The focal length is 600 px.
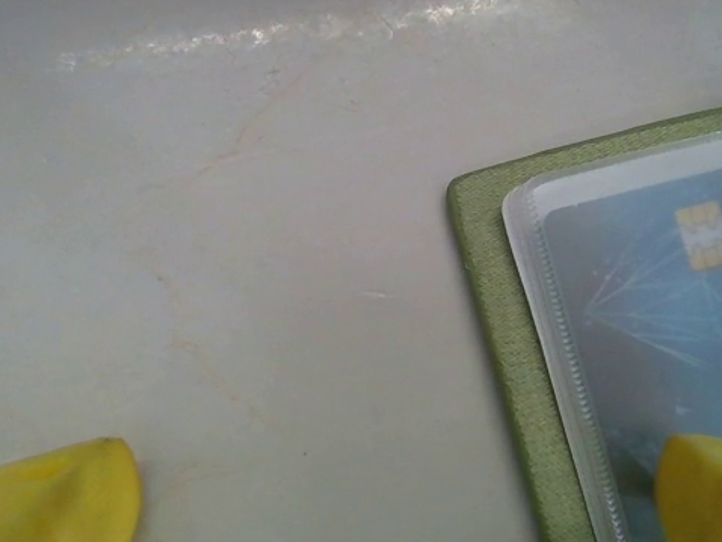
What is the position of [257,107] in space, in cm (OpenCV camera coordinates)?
(-1.9, -2.9, 10.7)

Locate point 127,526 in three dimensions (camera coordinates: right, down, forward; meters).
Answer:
(-0.036, 0.040, 0.095)

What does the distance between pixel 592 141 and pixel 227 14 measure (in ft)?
0.24

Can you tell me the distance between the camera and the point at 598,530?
0.10 meters

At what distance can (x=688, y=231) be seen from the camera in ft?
0.32

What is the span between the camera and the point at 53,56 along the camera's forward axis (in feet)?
0.35

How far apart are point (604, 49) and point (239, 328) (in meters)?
0.09

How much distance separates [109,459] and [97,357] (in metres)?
0.02

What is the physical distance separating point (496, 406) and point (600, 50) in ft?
0.23

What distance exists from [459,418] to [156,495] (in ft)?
0.17

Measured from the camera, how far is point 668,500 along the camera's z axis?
0.295 ft

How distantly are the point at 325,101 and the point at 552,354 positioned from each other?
0.196 ft

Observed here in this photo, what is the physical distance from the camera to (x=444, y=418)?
10.3cm

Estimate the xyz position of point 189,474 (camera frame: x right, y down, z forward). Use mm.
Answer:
(-28, 34, 100)

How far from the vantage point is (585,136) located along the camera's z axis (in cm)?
11.0

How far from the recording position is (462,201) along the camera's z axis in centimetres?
10.6

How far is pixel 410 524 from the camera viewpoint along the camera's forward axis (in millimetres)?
101

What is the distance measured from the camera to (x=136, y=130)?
0.10 m
